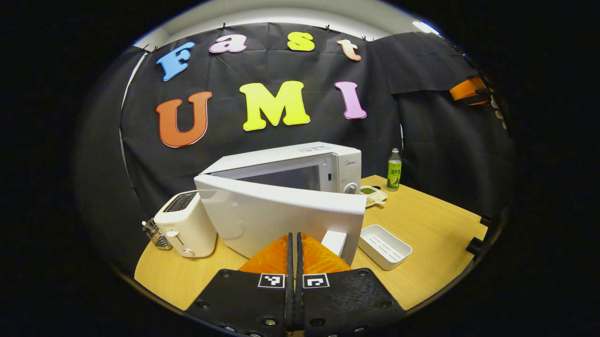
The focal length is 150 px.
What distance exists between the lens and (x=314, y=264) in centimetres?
8.1

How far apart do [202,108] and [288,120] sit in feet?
1.460

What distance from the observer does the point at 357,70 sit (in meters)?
0.745

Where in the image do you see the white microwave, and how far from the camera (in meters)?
[323, 161], 0.371 meters

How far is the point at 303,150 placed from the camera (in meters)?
0.415

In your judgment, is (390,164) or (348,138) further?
(348,138)

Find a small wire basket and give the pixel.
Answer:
[154,234]

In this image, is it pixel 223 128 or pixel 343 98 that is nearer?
pixel 223 128

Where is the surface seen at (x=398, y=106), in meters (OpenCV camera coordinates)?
(0.709, -0.519, 0.799)

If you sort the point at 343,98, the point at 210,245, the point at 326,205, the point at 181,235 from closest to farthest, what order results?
the point at 326,205
the point at 181,235
the point at 210,245
the point at 343,98

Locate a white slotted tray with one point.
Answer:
(385, 245)

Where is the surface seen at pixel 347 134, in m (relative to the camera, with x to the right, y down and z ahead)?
(0.286, -0.242, 0.827)

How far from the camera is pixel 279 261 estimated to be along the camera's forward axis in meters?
0.087

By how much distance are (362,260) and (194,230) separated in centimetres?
39.9

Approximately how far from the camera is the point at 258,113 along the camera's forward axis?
662 mm

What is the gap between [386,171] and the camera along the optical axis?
2.850 ft

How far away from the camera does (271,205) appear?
155mm

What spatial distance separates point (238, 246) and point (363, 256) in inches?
11.17

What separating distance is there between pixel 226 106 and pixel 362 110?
30.51 inches

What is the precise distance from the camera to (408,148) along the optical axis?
2.687ft

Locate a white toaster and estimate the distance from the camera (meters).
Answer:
(185, 224), 0.245 meters
